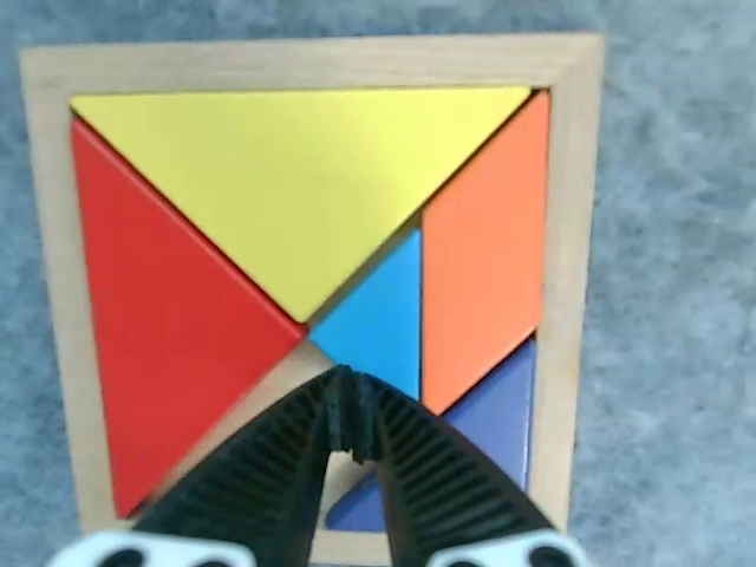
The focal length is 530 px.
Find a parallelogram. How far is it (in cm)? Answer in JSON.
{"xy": [484, 248], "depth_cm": 11.5}
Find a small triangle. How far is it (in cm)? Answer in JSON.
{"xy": [380, 320], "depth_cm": 11.8}
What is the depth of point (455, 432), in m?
0.101
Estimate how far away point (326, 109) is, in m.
0.109
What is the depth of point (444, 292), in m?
0.117
